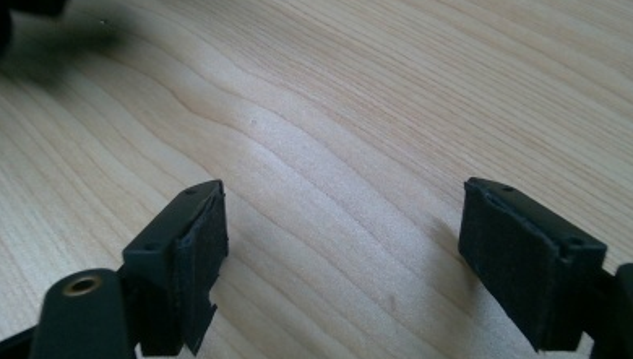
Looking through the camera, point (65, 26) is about 15 cm away.
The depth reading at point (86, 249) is 10 cm.
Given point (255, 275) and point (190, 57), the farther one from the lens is point (190, 57).
